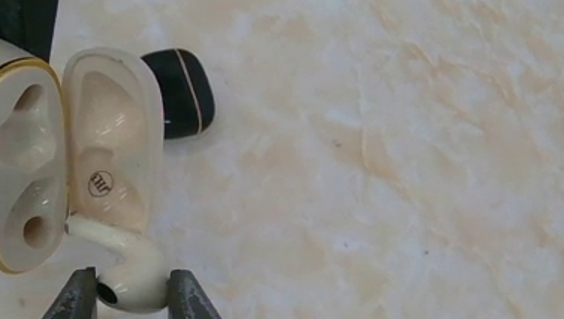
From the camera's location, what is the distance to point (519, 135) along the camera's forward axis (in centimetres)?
48.7

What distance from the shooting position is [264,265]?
0.38 metres

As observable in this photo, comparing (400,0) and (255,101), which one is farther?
(400,0)

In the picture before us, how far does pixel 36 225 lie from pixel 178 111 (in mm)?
227

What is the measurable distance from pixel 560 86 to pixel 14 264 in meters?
0.46

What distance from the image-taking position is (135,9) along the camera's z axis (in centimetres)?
40.1

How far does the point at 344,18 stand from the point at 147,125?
338 mm

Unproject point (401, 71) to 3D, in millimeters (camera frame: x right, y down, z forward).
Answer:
(78, -59, 466)

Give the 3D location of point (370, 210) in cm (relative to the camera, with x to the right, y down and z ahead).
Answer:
(5.2, 3.2, 41.9)

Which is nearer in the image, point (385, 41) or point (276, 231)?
point (276, 231)

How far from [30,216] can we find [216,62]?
0.927 ft

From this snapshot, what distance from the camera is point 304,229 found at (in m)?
0.40

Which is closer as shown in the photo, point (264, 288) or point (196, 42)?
point (264, 288)

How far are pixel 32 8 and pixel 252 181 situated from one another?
0.859 ft

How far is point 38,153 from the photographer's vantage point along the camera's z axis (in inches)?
5.18

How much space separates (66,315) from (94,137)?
0.174 feet

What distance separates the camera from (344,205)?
1.353 ft

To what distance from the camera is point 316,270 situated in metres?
0.39

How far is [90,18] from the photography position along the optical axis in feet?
1.27

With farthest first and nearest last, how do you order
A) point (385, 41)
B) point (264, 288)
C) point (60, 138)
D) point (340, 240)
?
point (385, 41), point (340, 240), point (264, 288), point (60, 138)

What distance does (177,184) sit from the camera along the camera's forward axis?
0.37 m

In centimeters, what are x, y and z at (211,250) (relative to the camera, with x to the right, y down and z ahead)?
(-4.1, 5.2, 36.7)

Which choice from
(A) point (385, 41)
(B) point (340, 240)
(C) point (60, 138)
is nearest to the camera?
(C) point (60, 138)
